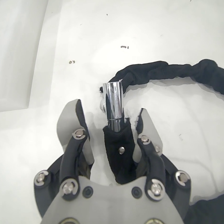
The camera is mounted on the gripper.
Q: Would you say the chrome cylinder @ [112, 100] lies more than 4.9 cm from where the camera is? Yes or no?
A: Yes
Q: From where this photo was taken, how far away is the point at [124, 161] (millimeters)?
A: 103 mm or so.
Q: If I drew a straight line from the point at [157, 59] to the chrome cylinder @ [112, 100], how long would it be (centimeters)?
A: Straight line: 9.3 cm.
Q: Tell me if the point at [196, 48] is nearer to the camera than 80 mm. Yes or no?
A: No
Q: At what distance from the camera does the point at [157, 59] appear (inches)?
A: 5.9 in from the camera.
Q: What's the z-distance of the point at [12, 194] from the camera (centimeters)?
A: Roughly 12.9 cm from the viewpoint.
